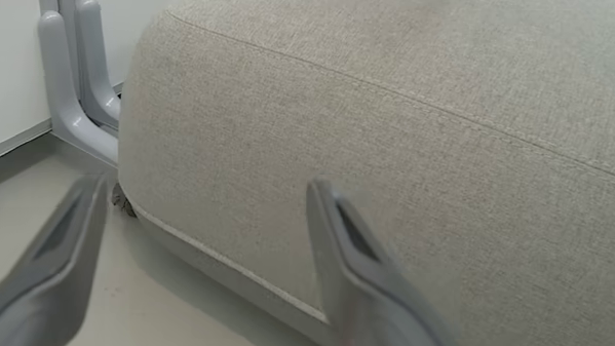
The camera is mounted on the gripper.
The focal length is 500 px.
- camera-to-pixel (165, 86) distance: 47.0 centimeters
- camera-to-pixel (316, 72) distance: 42.0 centimeters
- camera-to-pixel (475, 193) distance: 38.2 centimeters
